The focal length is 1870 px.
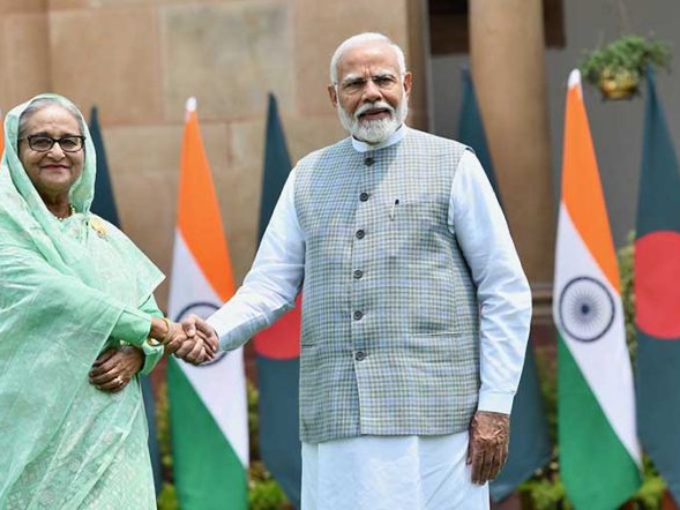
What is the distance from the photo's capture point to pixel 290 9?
30.0 feet

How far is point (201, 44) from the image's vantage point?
915 cm

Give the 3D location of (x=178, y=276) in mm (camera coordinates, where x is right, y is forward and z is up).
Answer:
(-717, 8290, -95)

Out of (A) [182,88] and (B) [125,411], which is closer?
(B) [125,411]

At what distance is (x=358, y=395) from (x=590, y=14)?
6.49 metres

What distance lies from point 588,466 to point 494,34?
88.6 inches

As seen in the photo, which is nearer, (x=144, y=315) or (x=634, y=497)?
(x=144, y=315)

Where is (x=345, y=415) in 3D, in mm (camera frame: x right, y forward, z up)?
(15, 4985, -429)

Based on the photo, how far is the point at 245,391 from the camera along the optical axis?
8340 mm

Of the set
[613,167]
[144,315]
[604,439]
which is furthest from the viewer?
[613,167]

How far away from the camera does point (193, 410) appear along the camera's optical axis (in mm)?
8314

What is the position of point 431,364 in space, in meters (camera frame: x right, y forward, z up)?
(0.24, 4.97, -0.29)

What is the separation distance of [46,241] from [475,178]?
117 centimetres

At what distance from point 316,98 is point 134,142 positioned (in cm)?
93

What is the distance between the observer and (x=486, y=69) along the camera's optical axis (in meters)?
9.10

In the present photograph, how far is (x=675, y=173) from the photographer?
323 inches

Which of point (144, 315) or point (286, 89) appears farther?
point (286, 89)

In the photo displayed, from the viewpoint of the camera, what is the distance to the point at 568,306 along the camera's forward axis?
8152 mm

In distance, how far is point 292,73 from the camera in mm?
9107

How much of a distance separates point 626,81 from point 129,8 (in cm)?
255

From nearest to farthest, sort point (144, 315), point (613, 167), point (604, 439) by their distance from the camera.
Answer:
point (144, 315)
point (604, 439)
point (613, 167)

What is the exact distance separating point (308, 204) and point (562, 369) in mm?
3175

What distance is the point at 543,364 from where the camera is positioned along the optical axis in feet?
28.5
